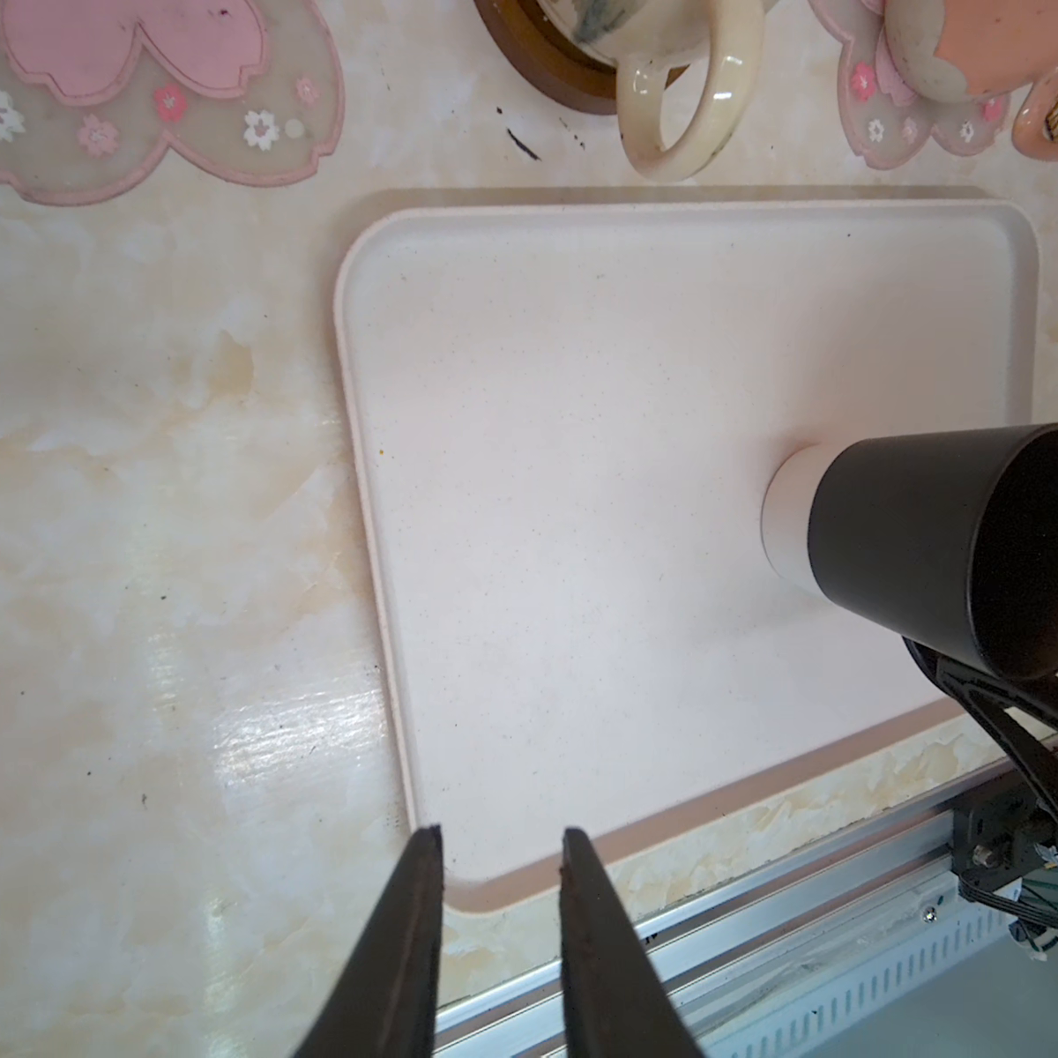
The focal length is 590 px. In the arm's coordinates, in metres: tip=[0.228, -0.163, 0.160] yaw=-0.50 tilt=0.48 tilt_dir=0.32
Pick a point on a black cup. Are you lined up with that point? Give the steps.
Black cup: pixel (962, 531)
Where the gripper would land: (365, 610)
Offset right in the image ≈ 0.173 m
Offset up in the image ≈ 0.035 m
Image right, in the arm's axes = (cos(yaw), sin(yaw)) = (cos(-0.50), sin(-0.50)) = (0.878, -0.479)
Image up, in the arm's axes = (-sin(yaw), cos(yaw)) = (0.479, 0.878)
Move = offset right × image right + offset up × image up = 0.173 × (0.878, -0.479) + 0.035 × (0.479, 0.878) = (0.169, -0.052) m
New position = tip + move = (0.228, -0.163) + (0.169, -0.052) = (0.397, -0.215) m
Length of the move = √(0.169² + (-0.052)²) = 0.177 m
Lined up (within 0.02 m)? 0.177 ≥ 0.02, so no
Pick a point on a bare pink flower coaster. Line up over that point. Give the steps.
Bare pink flower coaster: pixel (63, 90)
Where the gripper would land: (365, 610)
Offset right in the image ≈ -0.087 m
Offset up in the image ≈ 0.161 m
Image right, in the arm's axes = (cos(yaw), sin(yaw)) = (cos(-0.50), sin(-0.50)) = (0.878, -0.479)
Image up, in the arm's axes = (-sin(yaw), cos(yaw)) = (0.479, 0.878)
Move = offset right × image right + offset up × image up = -0.087 × (0.878, -0.479) + 0.161 × (0.479, 0.878) = (0.001, 0.183) m
New position = tip + move = (0.228, -0.163) + (0.001, 0.183) = (0.229, 0.020) m
Length of the move = √(0.001² + 0.183²) = 0.183 m
Already lined up (within 0.02 m)? 0.183 ≥ 0.02, so no
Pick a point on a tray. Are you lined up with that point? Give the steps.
Tray: pixel (597, 361)
Where the gripper would land: (365, 610)
Offset right in the image ≈ 0.098 m
Offset up in the image ≈ 0.094 m
Image right, in the arm's axes = (cos(yaw), sin(yaw)) = (cos(-0.50), sin(-0.50)) = (0.878, -0.479)
Image up, in the arm's axes = (-sin(yaw), cos(yaw)) = (0.479, 0.878)
Move = offset right × image right + offset up × image up = 0.098 × (0.878, -0.479) + 0.094 × (0.479, 0.878) = (0.131, 0.036) m
New position = tip + move = (0.228, -0.163) + (0.131, 0.036) = (0.359, -0.127) m
Length of the move = √(0.131² + 0.036²) = 0.136 m
Lined up (within 0.02 m)? 0.136 ≥ 0.02, so no
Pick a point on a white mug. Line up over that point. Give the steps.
White mug: pixel (644, 38)
Where the gripper would land: (365, 610)
Offset right in the image ≈ 0.083 m
Offset up in the image ≈ 0.179 m
Image right, in the arm's axes = (cos(yaw), sin(yaw)) = (cos(-0.50), sin(-0.50)) = (0.878, -0.479)
Image up, in the arm's axes = (-sin(yaw), cos(yaw)) = (0.479, 0.878)
Move = offset right × image right + offset up × image up = 0.083 × (0.878, -0.479) + 0.179 × (0.479, 0.878) = (0.159, 0.117) m
New position = tip + move = (0.228, -0.163) + (0.159, 0.117) = (0.387, -0.046) m
Length of the move = √(0.159² + 0.117²) = 0.197 m
Already lined up (within 0.02 m)? 0.197 ≥ 0.02, so no
